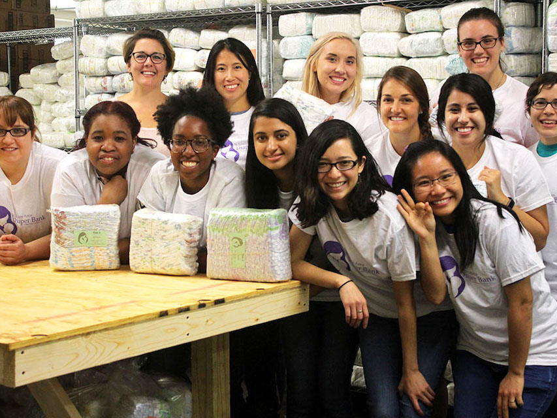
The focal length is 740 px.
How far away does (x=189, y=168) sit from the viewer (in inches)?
104

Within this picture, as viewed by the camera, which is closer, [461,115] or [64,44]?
[461,115]

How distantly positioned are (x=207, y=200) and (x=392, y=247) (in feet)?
2.29

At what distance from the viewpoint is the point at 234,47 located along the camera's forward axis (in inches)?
126

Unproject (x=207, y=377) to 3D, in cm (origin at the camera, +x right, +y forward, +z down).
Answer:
(-24, 254, 58)

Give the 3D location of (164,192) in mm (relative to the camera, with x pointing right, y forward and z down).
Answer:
(-423, 2747, -62)

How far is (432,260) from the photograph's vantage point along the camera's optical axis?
2362 mm

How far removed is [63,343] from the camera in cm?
184

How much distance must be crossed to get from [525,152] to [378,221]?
0.62 meters

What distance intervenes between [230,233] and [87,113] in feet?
2.77

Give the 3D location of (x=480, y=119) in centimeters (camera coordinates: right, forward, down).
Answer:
(71, 260, -31)

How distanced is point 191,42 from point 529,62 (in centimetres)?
209

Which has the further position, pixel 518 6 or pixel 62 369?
pixel 518 6

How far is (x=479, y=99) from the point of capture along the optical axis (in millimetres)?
2605

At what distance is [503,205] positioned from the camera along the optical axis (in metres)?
2.41

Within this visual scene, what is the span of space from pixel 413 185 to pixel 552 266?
0.67m

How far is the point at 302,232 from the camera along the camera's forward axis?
8.42 feet

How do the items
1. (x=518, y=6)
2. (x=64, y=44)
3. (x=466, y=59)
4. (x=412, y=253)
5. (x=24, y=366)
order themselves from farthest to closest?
(x=64, y=44) > (x=518, y=6) > (x=466, y=59) > (x=412, y=253) > (x=24, y=366)

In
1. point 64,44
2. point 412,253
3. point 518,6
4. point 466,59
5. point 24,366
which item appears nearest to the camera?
point 24,366

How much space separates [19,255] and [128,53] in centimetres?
118

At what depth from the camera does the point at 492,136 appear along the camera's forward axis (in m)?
2.68

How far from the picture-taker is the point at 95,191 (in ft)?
9.55

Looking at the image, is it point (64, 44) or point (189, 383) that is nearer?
point (189, 383)
